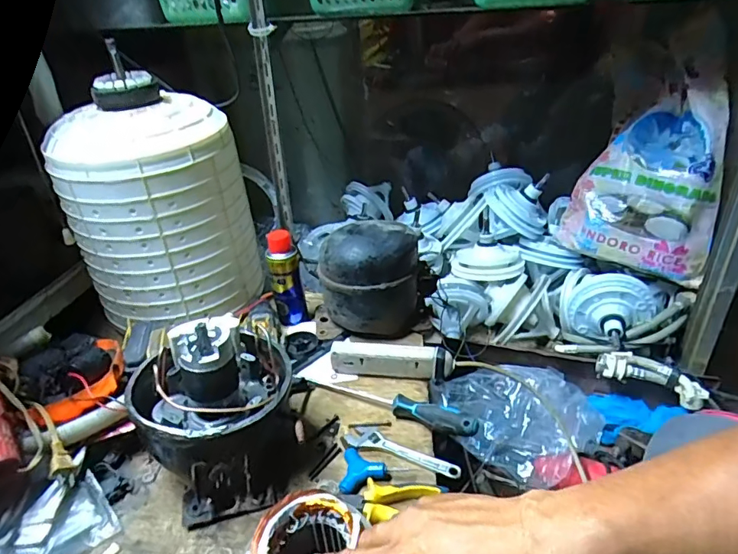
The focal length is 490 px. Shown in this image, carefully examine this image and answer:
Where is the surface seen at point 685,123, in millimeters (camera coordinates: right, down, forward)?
(562, -272, 873)

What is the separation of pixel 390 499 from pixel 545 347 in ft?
1.842

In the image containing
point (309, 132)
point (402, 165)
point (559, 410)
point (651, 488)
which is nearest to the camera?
point (651, 488)

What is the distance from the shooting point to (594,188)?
0.896 meters

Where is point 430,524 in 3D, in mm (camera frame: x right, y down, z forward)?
(42, 166, 330)

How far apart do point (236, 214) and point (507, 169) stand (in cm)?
58.8

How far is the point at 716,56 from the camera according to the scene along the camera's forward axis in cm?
96.6

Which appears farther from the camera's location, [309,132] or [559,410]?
[309,132]

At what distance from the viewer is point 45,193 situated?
785mm

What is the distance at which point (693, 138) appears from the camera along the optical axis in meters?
0.863

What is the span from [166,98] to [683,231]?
0.878 m

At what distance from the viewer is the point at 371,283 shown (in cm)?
71.8

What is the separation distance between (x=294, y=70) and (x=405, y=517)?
103.4 centimetres

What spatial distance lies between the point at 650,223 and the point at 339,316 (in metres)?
0.558

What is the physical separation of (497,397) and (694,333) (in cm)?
37.5

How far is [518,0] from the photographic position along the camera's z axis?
70.7 centimetres

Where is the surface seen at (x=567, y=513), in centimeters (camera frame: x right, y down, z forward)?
(12.5, 14.9, 31.0)

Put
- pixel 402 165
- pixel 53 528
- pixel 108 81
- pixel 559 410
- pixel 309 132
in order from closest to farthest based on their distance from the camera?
pixel 53 528 → pixel 108 81 → pixel 559 410 → pixel 309 132 → pixel 402 165

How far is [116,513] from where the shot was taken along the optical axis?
1.807 ft

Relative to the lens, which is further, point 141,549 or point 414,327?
point 414,327

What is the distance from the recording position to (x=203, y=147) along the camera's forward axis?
72.2cm

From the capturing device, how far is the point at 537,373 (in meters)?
0.815

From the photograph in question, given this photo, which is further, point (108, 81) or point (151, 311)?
point (151, 311)
